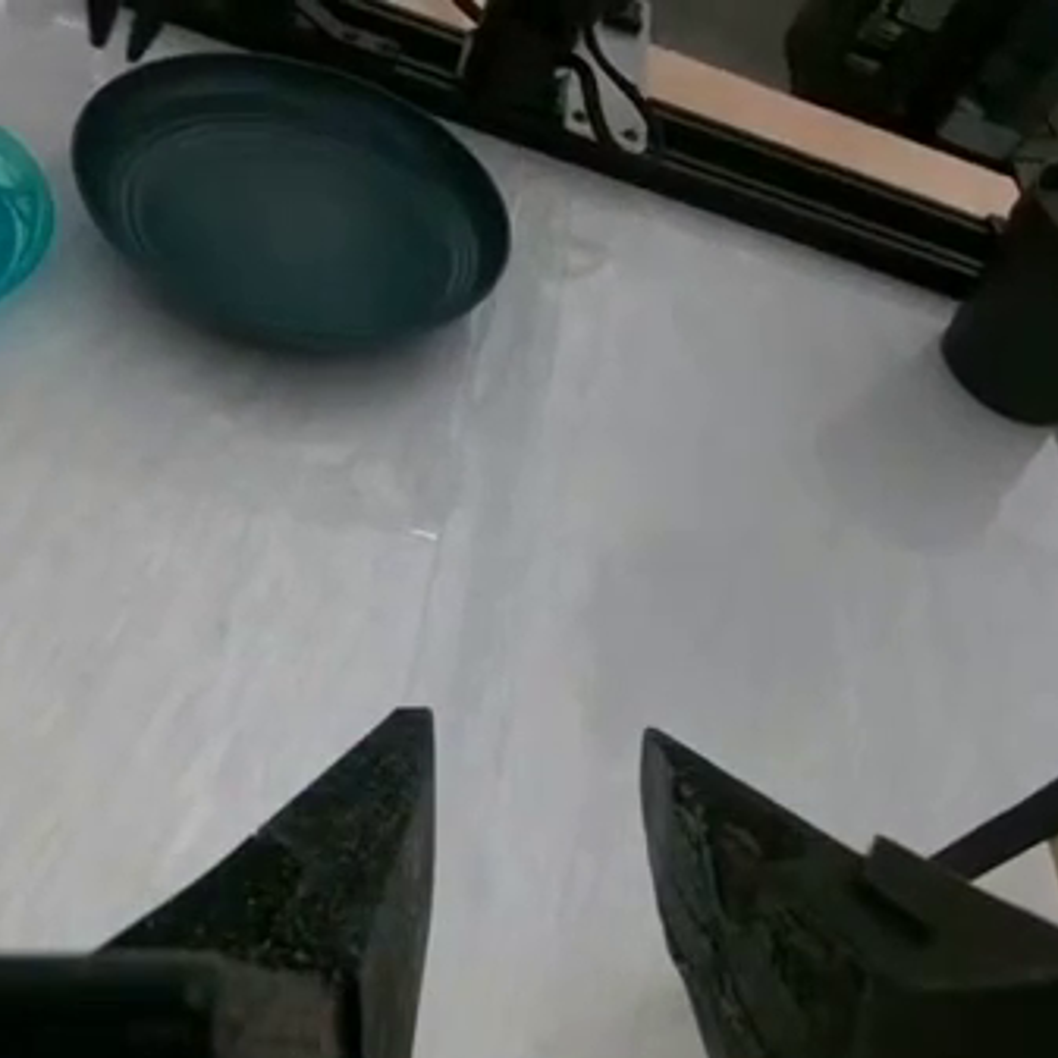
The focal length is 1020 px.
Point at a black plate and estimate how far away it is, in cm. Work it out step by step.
Position in the image: (290, 202)
Opposite edges: (75, 140), (502, 268)
Size in pixels = √((502 - 75)² + (268 - 140)²) = 446 px
Physical size ≈ 19.4 cm
Depth = focal length × physical size / size in pixels = 1020 × 19.4 / 446 = 44.4 cm
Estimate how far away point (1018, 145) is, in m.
2.748
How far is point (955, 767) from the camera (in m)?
0.409
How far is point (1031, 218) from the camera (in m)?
0.503
